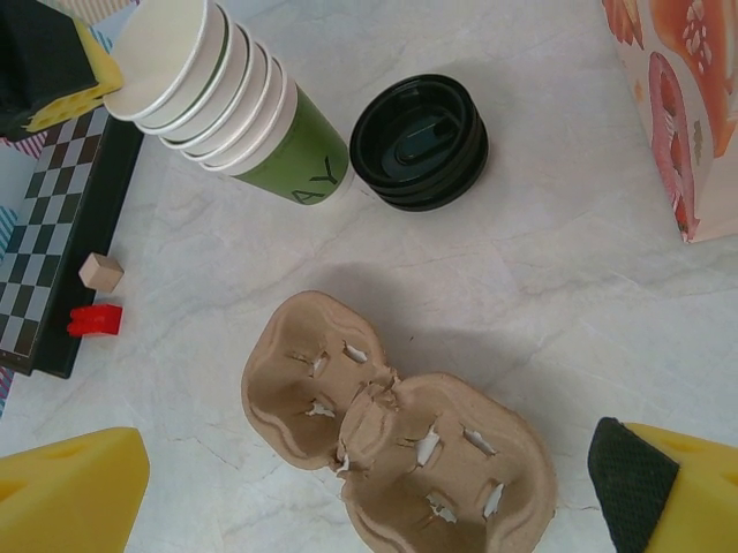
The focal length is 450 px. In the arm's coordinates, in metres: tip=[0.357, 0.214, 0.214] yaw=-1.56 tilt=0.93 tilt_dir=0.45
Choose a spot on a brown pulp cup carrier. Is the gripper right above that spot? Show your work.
Brown pulp cup carrier: pixel (313, 369)
Spot straight below the gripper: (527, 444)
Offset right in the image ≈ -0.159 m
Offset up in the image ≈ 0.056 m
Image right, in the arm's axes = (cos(yaw), sin(yaw)) = (cos(-1.56), sin(-1.56)) = (0.011, -1.000)
Image up, in the arm's axes = (-sin(yaw), cos(yaw)) = (1.000, 0.011)
Move = offset right × image right + offset up × image up = -0.159 × (0.011, -1.000) + 0.056 × (1.000, 0.011) = (0.054, 0.160) m
Target = tip + move = (0.357, 0.214) + (0.054, 0.160) = (0.411, 0.374) m
Distance to move = √(0.054² + 0.160²) = 0.169 m
Lined up (within 0.02 m)? 0.169 ≥ 0.02, so no
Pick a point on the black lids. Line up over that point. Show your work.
Black lids: pixel (418, 141)
Spot straight below the gripper: (527, 444)
Offset right in the image ≈ -0.052 m
Offset up in the image ≈ 0.203 m
Image right, in the arm's axes = (cos(yaw), sin(yaw)) = (cos(-1.56), sin(-1.56)) = (0.011, -1.000)
Image up, in the arm's axes = (-sin(yaw), cos(yaw)) = (1.000, 0.011)
Move = offset right × image right + offset up × image up = -0.052 × (0.011, -1.000) + 0.203 × (1.000, 0.011) = (0.202, 0.054) m
Target = tip + move = (0.357, 0.214) + (0.202, 0.054) = (0.559, 0.268) m
Distance to move = √(0.202² + 0.054²) = 0.209 m
Already lined up (within 0.02 m)? 0.209 ≥ 0.02, so no
